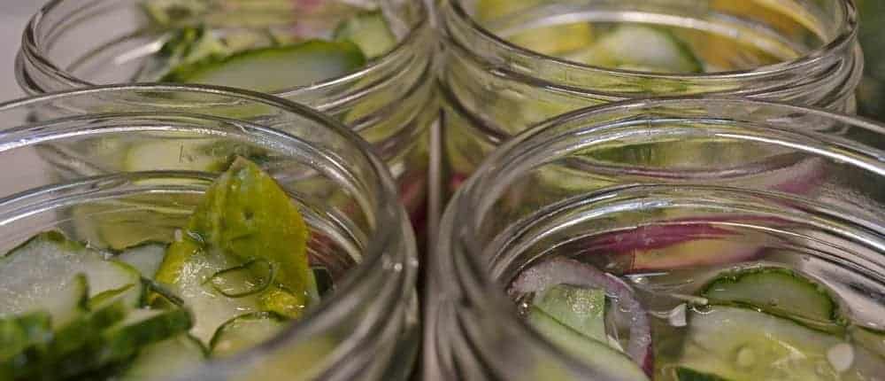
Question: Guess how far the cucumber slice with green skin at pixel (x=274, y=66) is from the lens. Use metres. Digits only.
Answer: 0.244

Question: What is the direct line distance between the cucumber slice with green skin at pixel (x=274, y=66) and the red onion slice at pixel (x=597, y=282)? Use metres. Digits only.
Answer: 0.084

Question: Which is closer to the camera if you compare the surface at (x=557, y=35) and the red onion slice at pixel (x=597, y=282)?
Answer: red onion slice at pixel (x=597, y=282)

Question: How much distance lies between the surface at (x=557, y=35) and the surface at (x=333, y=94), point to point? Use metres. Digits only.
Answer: 0.081

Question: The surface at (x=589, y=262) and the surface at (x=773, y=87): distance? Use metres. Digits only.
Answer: 0.047

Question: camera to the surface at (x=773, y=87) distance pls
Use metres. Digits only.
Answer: 0.217

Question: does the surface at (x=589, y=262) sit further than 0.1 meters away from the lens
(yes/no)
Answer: yes

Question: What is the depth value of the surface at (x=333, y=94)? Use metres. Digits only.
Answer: 0.220

